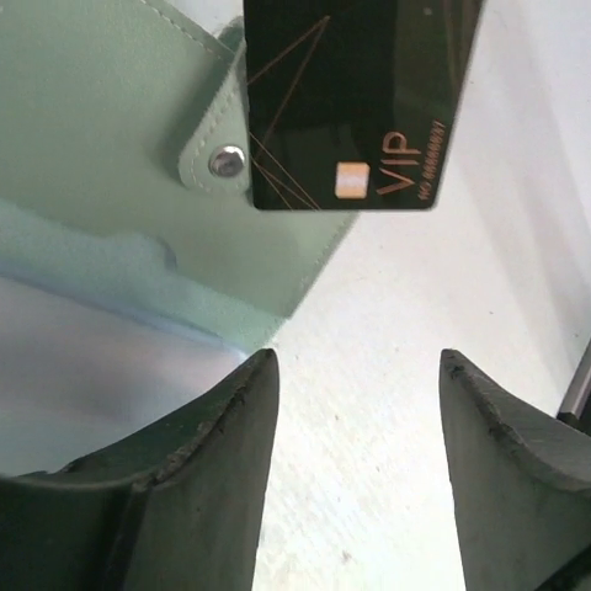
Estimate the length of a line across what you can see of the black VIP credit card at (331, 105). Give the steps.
Actual size ≈ 5.2 cm
Opposite edges: (249, 105), (457, 105)
Size in the image = 457 - 249 = 208 px
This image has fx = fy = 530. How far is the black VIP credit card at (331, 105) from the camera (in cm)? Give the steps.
Depth = focal length · actual size / size in the image = 530 · 5.2 / 208 = 13.2 cm
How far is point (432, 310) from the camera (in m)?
0.262
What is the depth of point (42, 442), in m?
0.137
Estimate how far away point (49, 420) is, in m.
0.138
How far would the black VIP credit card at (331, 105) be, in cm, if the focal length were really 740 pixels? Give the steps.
Depth = focal length · actual size / size in the image = 740 · 5.2 / 208 = 18.5 cm
